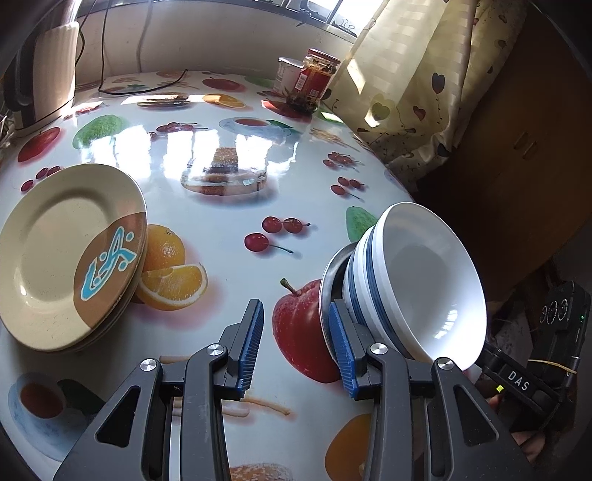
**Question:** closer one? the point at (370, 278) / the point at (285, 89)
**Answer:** the point at (370, 278)

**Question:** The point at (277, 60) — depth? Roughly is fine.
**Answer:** about 46 centimetres

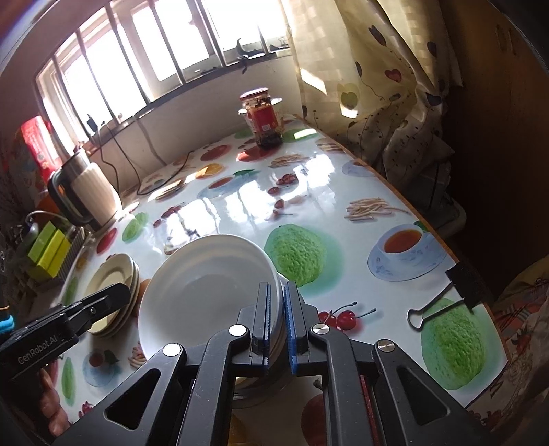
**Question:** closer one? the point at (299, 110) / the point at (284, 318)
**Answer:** the point at (284, 318)

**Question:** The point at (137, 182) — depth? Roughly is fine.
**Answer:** about 63 centimetres

